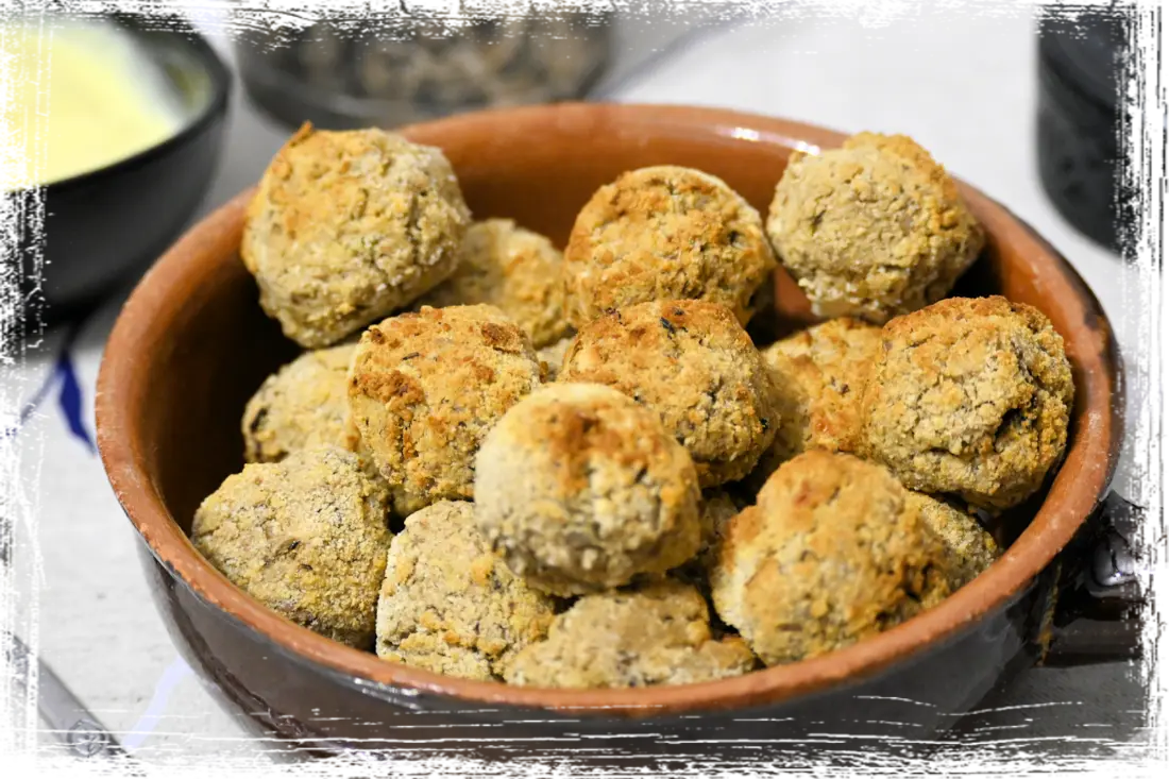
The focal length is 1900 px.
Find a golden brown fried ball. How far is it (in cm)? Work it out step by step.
Location: (630, 642)
Endpoints: (506, 665), (738, 638)
Size in pixels = √((738 − 506)² + (665 − 638)²) = 234 px
Physical size ≈ 4.0 cm
Depth = focal length × physical size ÷ size in pixels = 1900 × 4.0 ÷ 234 = 32.5 cm
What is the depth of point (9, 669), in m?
0.409
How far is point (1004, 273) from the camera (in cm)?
40.2
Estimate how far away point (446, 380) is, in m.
0.364
